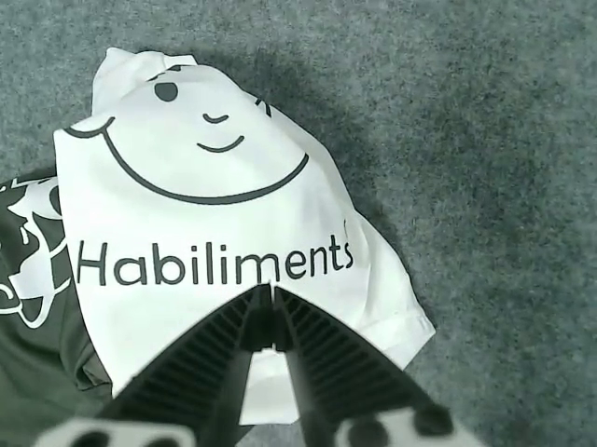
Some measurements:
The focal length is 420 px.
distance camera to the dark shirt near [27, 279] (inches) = 9.3
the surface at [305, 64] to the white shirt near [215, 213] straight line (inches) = 5.7
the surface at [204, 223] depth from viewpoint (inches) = 7.0
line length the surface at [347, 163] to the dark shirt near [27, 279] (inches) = 7.9
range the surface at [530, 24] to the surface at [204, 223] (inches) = 9.4
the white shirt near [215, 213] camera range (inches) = 7.0
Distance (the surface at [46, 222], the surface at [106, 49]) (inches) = 5.1
